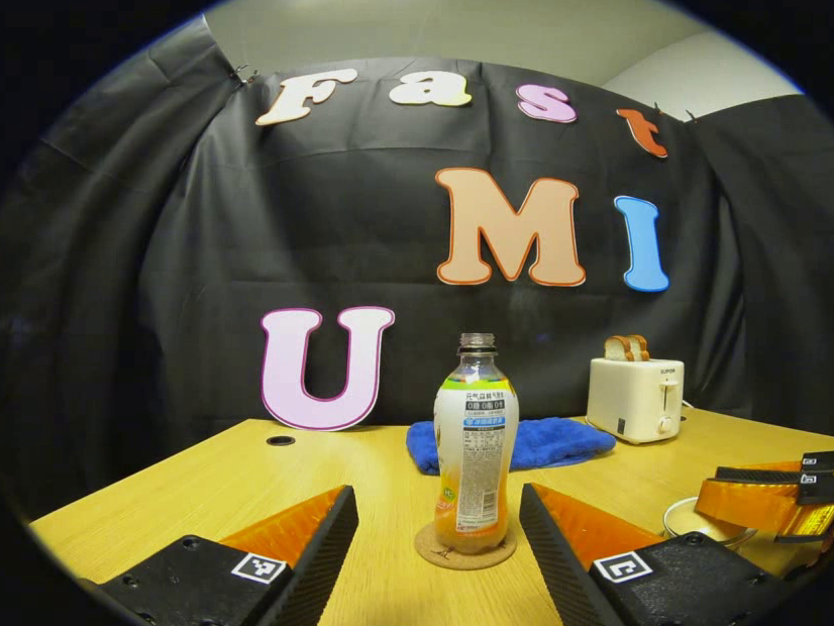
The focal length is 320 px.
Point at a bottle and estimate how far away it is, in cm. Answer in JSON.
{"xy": [475, 409], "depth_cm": 19.7}
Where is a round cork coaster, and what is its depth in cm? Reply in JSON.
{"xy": [429, 547], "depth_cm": 22.7}
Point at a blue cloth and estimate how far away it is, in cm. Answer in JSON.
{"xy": [559, 441], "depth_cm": 43.8}
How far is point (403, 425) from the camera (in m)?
0.674
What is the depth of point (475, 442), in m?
0.197
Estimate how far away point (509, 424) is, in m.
0.203
